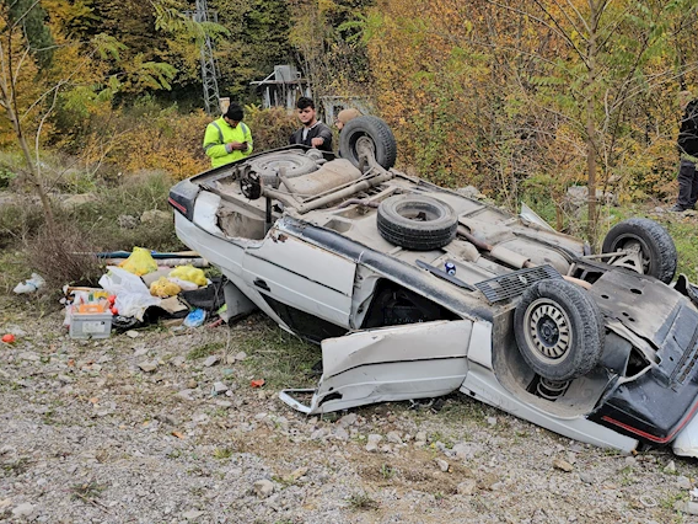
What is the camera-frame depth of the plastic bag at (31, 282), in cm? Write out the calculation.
Edge pixels: (16, 294), (40, 276)
Real size across the line of sight ≈ 28.7 cm
Size in the image = √((40 − 16)² + (294 − 276)²) = 30 px
Focal length ≈ 620 px
Distance from the camera = focal length × real size / size in the image = 620 × 28.7 / 30 = 593.1 cm
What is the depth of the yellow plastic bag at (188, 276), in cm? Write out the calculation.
Edge pixels: (170, 270), (207, 282)
Real size across the line of sight ≈ 37.4 cm
Size in the image = √((207 − 170)² + (282 − 270)²) = 39 px
Distance from the camera = focal length × real size / size in the image = 620 × 37.4 / 39 = 594.6 cm
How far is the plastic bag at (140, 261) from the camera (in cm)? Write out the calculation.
Edge pixels: (150, 250), (130, 272)
Real size across the line of sight ≈ 29.3 cm
Size in the image = √((150 − 130)² + (272 − 250)²) = 30 px
Distance from the camera = focal length × real size / size in the image = 620 × 29.3 / 30 = 605.5 cm
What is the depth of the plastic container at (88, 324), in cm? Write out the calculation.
Edge pixels: (68, 326), (111, 326)
Real size across the line of sight ≈ 35.9 cm
Size in the image = 111 − 68 = 43 px
Distance from the camera = focal length × real size / size in the image = 620 × 35.9 / 43 = 517.6 cm
